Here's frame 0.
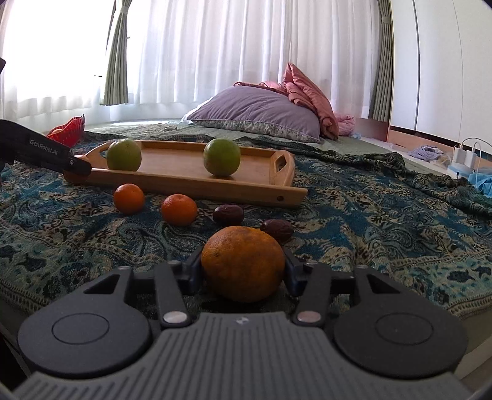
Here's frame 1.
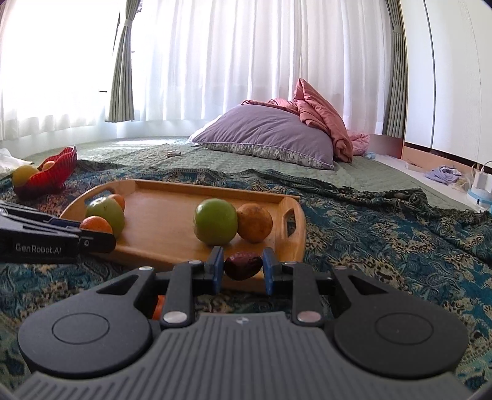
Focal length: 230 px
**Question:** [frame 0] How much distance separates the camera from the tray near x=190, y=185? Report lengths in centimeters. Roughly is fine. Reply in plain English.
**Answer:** Seen from the camera, the tray near x=190, y=185 lies at a depth of 28 centimeters.

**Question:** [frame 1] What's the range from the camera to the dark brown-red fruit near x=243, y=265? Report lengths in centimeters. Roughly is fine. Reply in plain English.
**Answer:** Measured from the camera, the dark brown-red fruit near x=243, y=265 is 12 centimeters away.

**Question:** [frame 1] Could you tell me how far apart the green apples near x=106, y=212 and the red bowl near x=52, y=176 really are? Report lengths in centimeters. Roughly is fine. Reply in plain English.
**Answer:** Going straight from the green apples near x=106, y=212 to the red bowl near x=52, y=176 covers 31 centimeters.

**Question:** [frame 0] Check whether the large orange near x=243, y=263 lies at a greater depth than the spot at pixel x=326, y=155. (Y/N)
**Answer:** N.

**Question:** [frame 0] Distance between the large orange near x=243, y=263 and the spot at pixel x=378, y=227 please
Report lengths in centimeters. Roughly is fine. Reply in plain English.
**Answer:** A string stretched from the large orange near x=243, y=263 to the spot at pixel x=378, y=227 would measure 21 centimeters.

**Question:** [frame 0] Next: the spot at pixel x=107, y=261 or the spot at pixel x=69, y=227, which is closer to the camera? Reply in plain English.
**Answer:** Of the spot at pixel x=107, y=261 and the spot at pixel x=69, y=227, the camera is closer to the spot at pixel x=107, y=261.

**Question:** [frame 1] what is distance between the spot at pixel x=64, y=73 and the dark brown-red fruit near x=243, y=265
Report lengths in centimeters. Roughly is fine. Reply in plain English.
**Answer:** A string stretched from the spot at pixel x=64, y=73 to the dark brown-red fruit near x=243, y=265 would measure 176 centimeters.

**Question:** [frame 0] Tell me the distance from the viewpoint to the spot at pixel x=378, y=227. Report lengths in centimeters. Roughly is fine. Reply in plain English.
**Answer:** From the lens, the spot at pixel x=378, y=227 is about 24 centimeters away.

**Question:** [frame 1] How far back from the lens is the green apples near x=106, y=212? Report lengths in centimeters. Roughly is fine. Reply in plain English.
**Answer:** The camera's distance to the green apples near x=106, y=212 comes out to 25 centimeters.

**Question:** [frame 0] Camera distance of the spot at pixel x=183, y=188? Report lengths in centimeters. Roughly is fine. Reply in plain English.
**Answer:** The image puts the spot at pixel x=183, y=188 at a depth of 28 centimeters.

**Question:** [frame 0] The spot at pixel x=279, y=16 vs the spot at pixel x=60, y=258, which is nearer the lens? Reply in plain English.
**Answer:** Between the spot at pixel x=60, y=258 and the spot at pixel x=279, y=16, the nearer to the camera turns out to be the spot at pixel x=60, y=258.

